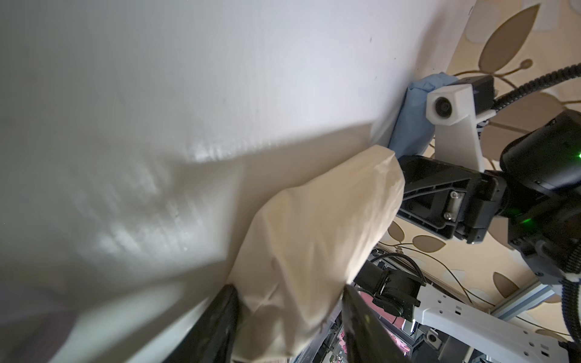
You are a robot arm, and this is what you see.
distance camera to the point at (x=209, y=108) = 5 cm
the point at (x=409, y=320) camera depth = 42 cm
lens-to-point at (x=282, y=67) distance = 6 cm
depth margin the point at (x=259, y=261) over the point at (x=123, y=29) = 4 cm
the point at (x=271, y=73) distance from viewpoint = 6 cm
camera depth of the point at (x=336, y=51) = 8 cm
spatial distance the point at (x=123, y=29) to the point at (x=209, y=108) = 2 cm
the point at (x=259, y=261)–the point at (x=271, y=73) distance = 6 cm
